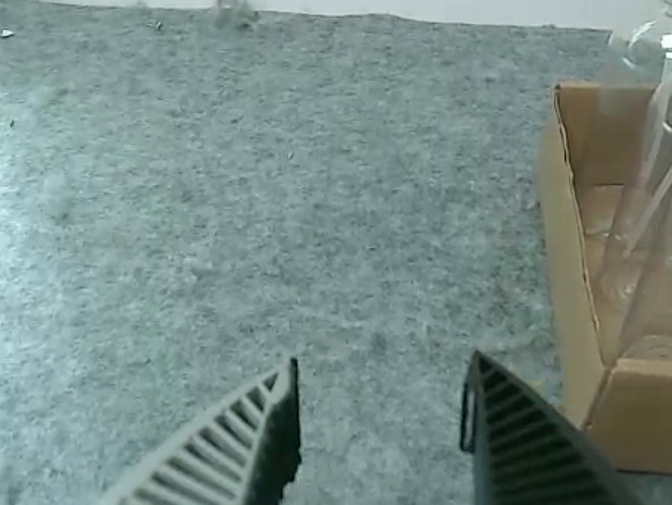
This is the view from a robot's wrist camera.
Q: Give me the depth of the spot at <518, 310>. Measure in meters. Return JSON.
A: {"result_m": 0.250}
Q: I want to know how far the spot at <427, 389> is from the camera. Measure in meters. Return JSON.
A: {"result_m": 0.225}
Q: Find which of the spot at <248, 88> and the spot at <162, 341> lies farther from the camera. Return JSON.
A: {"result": "spot at <248, 88>"}
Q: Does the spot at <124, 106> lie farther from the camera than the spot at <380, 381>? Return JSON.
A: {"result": true}
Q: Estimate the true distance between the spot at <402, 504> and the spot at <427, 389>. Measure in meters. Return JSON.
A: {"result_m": 0.041}
